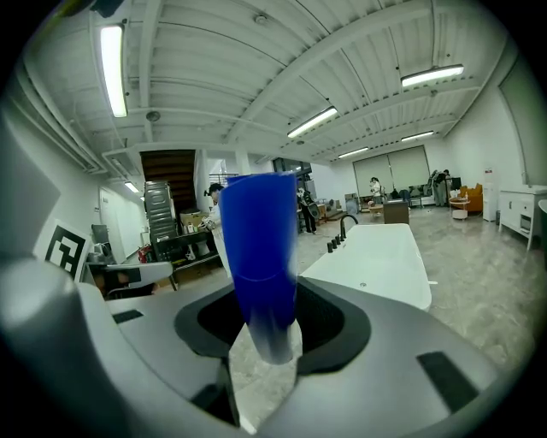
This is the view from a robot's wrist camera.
Input: Estimate how far from the lens the spot at (192, 202) is. Answer in meters. Leave out the unit.
Output: 3.73
Input: Give me the range from the camera to the spot at (210, 139). Answer in meters. Leave out the unit.
Output: 2.59
Input: How far is the spot at (285, 121) from me, looking through this camera in meters? Leave out the unit.
Output: 2.59
Input: Tell me how far it is between the spot at (194, 194) and the spot at (335, 254). Answer in meters. Leave out the unit.
Output: 4.13
Input: Of the spot at (194, 194) and the spot at (359, 233), which has the smaller depth?
Output: spot at (359, 233)
Input: Next, the distance between the spot at (192, 202) and the spot at (210, 139). Answer in meters. Leave out the unit.
Output: 2.10
